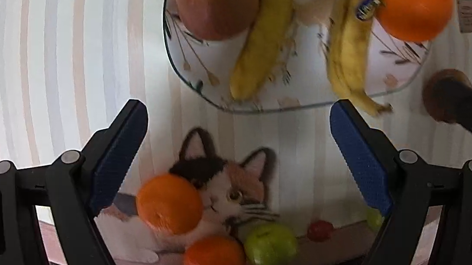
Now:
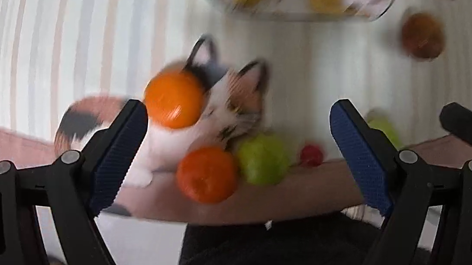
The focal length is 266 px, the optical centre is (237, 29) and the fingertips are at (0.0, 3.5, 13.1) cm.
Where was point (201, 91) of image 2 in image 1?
[198, 187]
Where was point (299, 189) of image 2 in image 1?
[307, 255]
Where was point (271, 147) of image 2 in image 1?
[279, 242]
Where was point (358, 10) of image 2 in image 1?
[384, 78]
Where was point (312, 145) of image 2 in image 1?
[322, 220]
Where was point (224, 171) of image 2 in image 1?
[232, 264]
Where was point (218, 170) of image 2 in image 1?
[225, 263]
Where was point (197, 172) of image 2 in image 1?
out of view
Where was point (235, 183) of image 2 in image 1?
out of view
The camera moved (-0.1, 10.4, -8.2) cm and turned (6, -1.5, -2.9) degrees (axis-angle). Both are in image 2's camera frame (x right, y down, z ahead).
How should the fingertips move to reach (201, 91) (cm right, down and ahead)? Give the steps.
Same point in image 1: (198, 187)
Lens distortion: too large to triangulate
Estimated depth: about 26.4 cm
Right of the camera: about -3.7 cm
Down from the camera: about 6.4 cm
Offset = (right, down, depth) - fingertips = (-3.7, 6.4, 26.4) - (0.0, 3.5, 13.1) = (-3.7, 2.9, 13.3) cm
Between the fingers? no
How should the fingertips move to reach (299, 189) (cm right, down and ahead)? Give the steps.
Same point in image 1: (307, 255)
Lens distortion: too large to triangulate
Estimated depth: about 27.4 cm
Right of the camera: about 7.5 cm
Down from the camera: about 19.4 cm
Offset = (right, down, depth) - fingertips = (7.5, 19.4, 27.4) - (0.0, 3.5, 13.1) = (7.5, 15.9, 14.3) cm
Between the fingers? no
